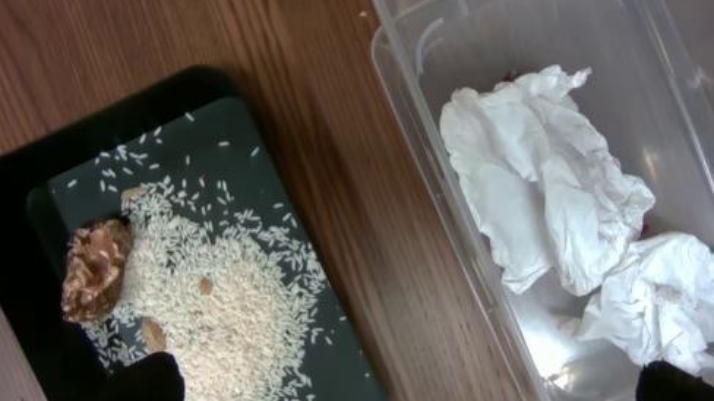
Estimate how far the black tray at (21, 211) sits to the left or right of the gripper tips. Roughly is fine. Tell me briefly.
=> Around 26 cm left.
Ignoring left-right and up-down, how far ahead of the fingers along the tool axis is the black tray? Roughly is fine. Tell me briefly.
=> Approx. 21 cm.
